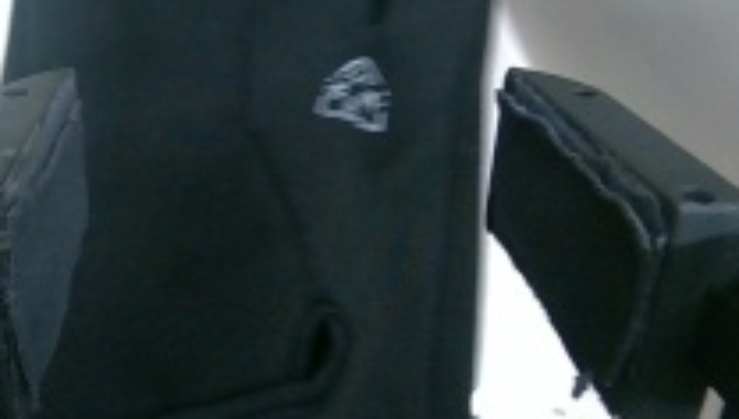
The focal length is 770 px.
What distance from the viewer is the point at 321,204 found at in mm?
152

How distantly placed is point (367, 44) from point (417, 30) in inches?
0.45

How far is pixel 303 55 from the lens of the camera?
15.5 centimetres

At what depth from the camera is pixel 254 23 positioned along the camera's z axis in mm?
154

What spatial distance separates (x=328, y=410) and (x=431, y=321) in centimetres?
2.8

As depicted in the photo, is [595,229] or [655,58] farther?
[655,58]

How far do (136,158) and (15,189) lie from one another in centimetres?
6.8

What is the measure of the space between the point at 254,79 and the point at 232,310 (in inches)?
1.79

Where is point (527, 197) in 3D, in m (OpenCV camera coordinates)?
(0.019, -0.002, 0.101)

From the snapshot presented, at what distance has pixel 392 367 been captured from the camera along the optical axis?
0.153 m

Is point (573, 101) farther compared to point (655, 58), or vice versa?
point (655, 58)

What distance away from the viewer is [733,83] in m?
0.151

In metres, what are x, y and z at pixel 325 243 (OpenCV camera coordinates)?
(-0.009, 0.006, 0.151)

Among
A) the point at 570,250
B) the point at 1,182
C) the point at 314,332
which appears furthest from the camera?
the point at 314,332

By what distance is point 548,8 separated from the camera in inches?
7.28

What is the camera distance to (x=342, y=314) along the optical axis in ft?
0.489

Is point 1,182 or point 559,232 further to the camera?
point 559,232

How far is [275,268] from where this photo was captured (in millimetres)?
147

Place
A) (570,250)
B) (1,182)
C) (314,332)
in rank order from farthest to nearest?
(314,332) → (570,250) → (1,182)

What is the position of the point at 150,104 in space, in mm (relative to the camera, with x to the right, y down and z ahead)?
(-43, -20, 146)

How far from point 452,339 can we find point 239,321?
4.5 cm

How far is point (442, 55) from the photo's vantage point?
164 millimetres

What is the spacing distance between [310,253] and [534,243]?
0.058 meters
